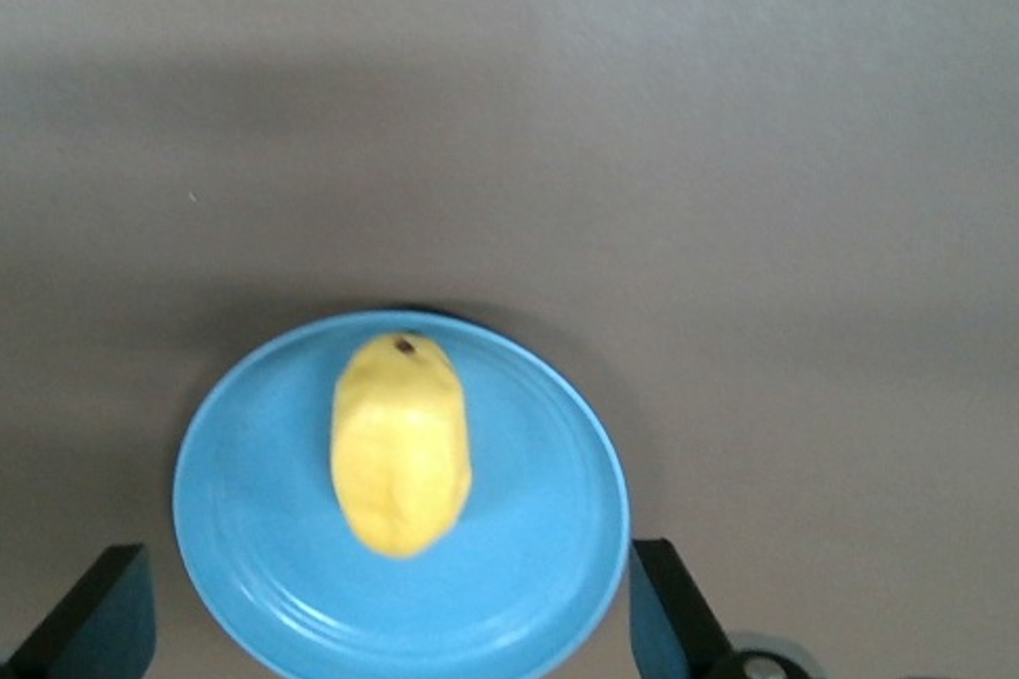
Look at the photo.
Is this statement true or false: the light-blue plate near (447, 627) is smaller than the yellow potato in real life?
false
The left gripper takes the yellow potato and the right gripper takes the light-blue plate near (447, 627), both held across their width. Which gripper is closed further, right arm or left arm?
left arm
